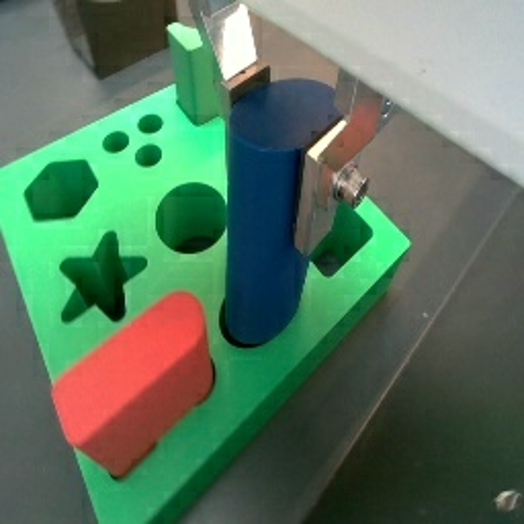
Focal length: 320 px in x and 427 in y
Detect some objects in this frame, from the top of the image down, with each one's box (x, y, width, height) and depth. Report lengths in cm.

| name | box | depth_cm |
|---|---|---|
| brown box | [53, 0, 123, 78] | 37.3 |
| green block | [168, 23, 51, 102] | 24.8 |
| green block | [0, 86, 409, 438] | 23.2 |
| red block | [53, 293, 160, 184] | 12.4 |

